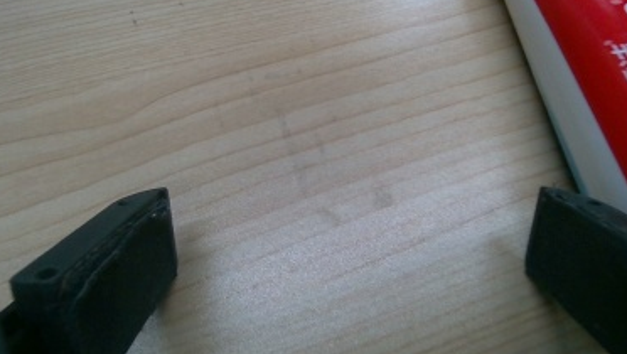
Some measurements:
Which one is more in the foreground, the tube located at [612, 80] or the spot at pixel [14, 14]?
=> I'd say the tube located at [612, 80].
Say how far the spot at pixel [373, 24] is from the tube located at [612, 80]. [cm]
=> Straight line: 7.7 cm.
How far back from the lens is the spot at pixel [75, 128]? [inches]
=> About 4.6 in.
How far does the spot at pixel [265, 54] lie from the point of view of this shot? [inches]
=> It's roughly 5.1 in from the lens.
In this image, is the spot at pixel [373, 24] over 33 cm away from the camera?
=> nope
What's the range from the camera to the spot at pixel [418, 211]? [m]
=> 0.104 m.
